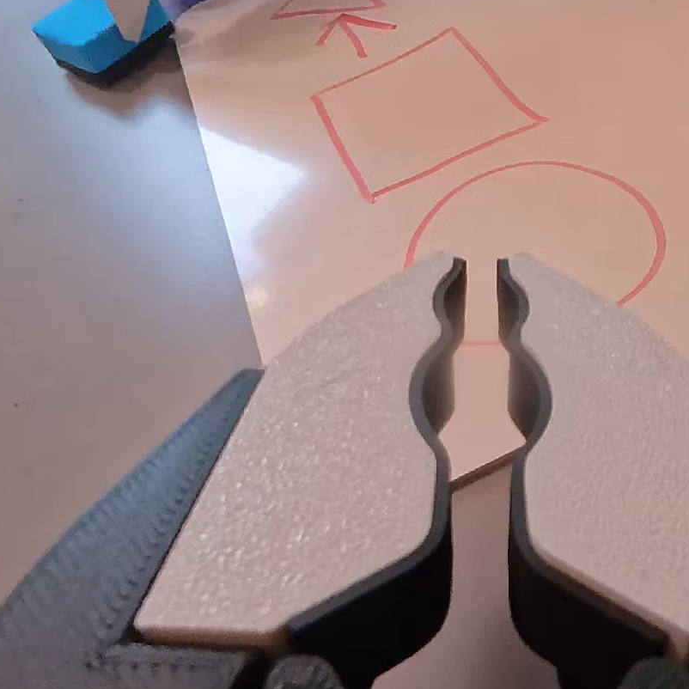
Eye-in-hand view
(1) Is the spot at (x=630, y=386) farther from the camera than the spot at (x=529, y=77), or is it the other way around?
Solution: The spot at (x=529, y=77)
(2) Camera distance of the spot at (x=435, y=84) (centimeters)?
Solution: 28.4 cm
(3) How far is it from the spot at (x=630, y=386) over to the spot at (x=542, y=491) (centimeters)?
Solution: 2.3 cm
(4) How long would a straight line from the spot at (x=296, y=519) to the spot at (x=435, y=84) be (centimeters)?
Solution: 24.6 cm
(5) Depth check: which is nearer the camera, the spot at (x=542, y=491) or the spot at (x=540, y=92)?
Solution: The spot at (x=542, y=491)
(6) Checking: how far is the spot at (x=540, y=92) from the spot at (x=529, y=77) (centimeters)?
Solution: 1.2 cm
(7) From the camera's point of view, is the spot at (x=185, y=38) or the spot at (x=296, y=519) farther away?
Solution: The spot at (x=185, y=38)
